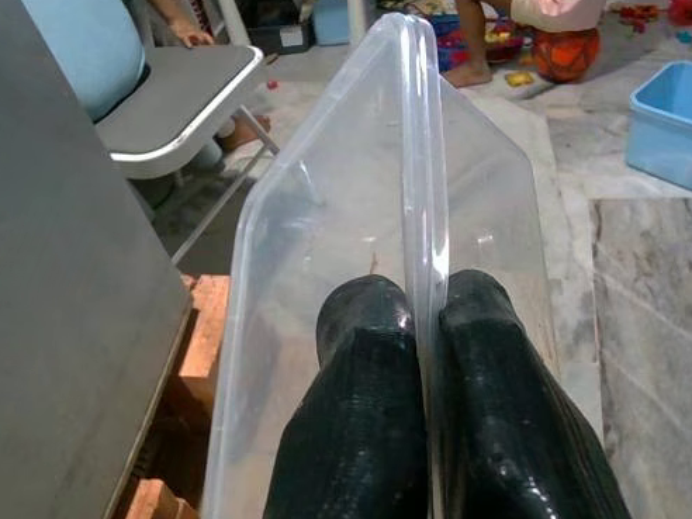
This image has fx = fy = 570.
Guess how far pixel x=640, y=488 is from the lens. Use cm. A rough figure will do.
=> Approximately 83 cm
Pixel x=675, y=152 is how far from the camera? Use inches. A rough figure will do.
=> Approximately 48 in
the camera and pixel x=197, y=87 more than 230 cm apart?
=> No
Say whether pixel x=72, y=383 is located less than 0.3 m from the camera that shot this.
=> No
